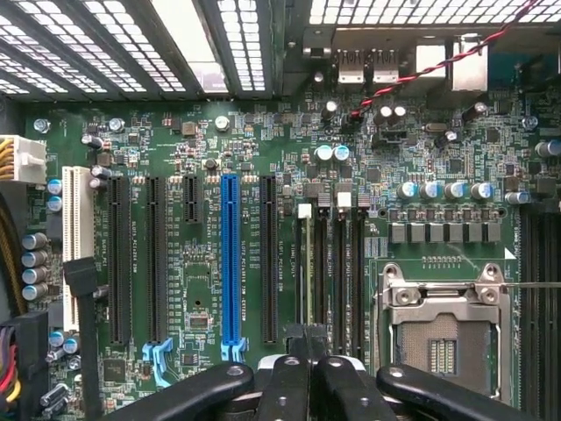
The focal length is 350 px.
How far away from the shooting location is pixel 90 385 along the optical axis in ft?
0.601

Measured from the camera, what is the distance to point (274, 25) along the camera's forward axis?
0.386ft

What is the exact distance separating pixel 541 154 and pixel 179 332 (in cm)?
22.4

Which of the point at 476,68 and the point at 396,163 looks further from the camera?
the point at 396,163

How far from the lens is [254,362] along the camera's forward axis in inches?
7.52

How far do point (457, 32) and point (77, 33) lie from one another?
0.159 meters

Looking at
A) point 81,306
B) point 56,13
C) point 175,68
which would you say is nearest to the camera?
point 56,13

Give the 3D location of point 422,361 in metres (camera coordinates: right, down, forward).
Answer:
(0.078, 0.081, 0.188)

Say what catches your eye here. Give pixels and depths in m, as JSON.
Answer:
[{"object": "thin green edge-on strip", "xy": [306, 262], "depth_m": 0.184}, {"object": "processor socket", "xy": [443, 338], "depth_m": 0.188}]

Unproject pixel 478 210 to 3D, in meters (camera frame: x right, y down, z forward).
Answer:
(0.111, -0.002, 0.191)

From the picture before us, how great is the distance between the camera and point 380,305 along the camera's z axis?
18.4cm

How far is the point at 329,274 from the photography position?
0.620ft

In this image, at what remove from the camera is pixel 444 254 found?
19.1 centimetres

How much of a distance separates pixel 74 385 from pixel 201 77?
0.595 feet

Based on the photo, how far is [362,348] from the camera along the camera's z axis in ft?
0.615

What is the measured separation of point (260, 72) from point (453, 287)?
14.9 centimetres

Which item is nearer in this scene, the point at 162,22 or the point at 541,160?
the point at 162,22

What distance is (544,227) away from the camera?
0.612 feet
